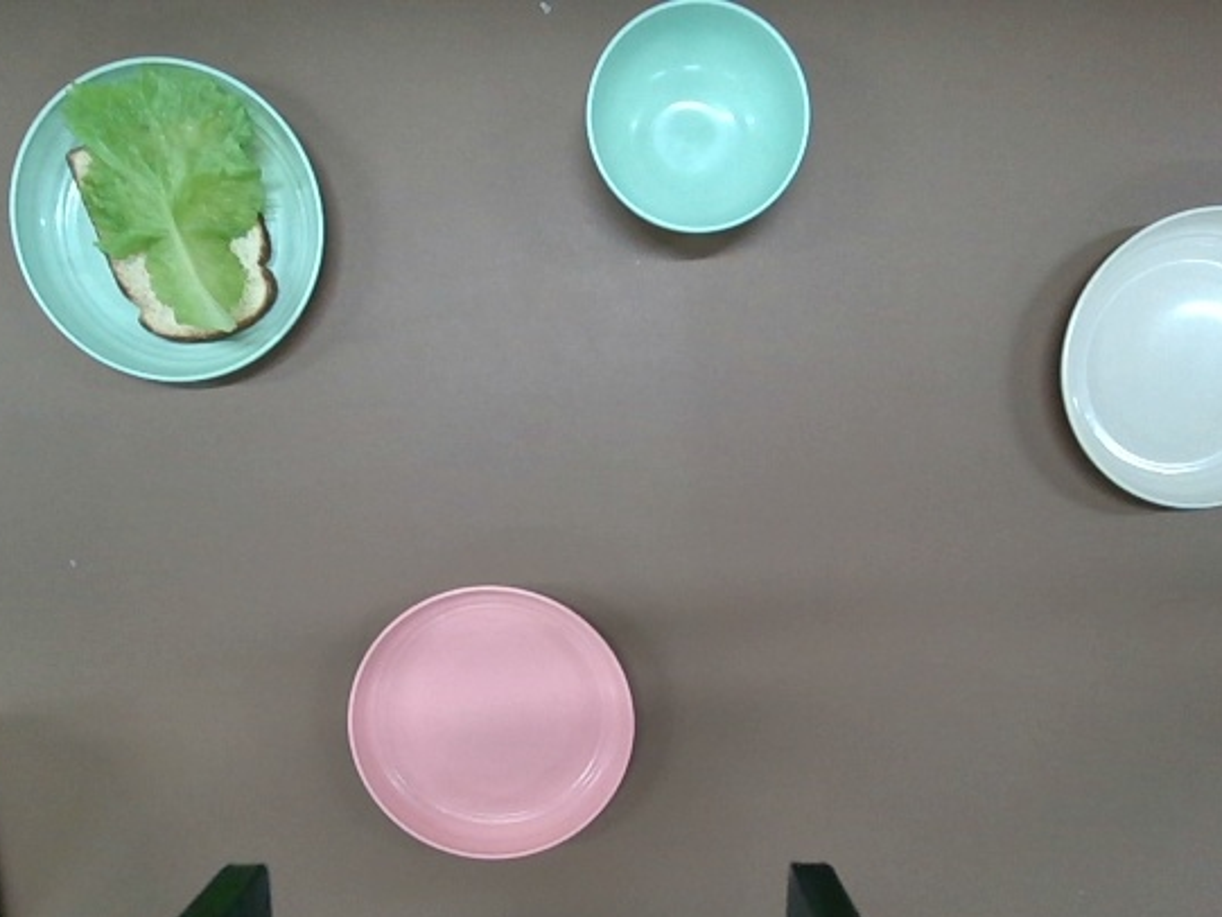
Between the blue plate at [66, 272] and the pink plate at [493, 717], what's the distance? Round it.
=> 0.41 m.
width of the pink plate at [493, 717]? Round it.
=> 0.20 m.
